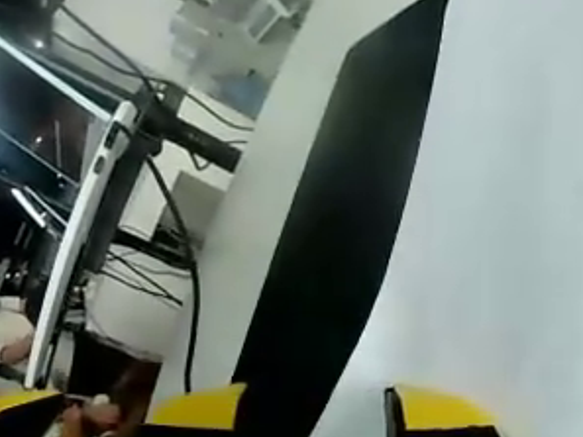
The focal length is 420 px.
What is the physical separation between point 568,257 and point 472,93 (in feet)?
0.29

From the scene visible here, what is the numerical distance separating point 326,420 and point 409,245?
0.07 metres

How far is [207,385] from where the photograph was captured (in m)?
0.26

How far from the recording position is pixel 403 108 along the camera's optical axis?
198 millimetres

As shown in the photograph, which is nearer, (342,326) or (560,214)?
(560,214)

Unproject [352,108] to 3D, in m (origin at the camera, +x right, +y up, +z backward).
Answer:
(0.038, 0.069, -0.252)

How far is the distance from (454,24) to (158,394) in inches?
14.89

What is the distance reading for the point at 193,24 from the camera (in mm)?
3257

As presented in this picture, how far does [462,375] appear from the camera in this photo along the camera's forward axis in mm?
104

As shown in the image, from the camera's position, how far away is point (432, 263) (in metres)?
0.14

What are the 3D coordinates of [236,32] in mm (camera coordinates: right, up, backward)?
(-458, 1511, -3111)

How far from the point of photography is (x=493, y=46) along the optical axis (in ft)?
0.50

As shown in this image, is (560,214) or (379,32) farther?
(379,32)

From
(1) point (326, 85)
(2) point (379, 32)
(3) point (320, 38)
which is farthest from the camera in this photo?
(3) point (320, 38)

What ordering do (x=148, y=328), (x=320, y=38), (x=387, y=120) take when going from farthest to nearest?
(x=148, y=328), (x=320, y=38), (x=387, y=120)

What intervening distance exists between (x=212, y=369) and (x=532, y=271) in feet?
0.71

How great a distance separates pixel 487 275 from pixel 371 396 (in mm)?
57

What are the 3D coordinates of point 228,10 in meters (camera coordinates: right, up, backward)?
(-0.501, 1.609, -2.906)

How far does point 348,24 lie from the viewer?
341 millimetres

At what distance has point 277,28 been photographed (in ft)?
9.48

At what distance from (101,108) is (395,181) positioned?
0.27m

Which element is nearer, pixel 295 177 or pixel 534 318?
pixel 534 318

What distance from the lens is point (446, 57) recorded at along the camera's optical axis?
0.18m
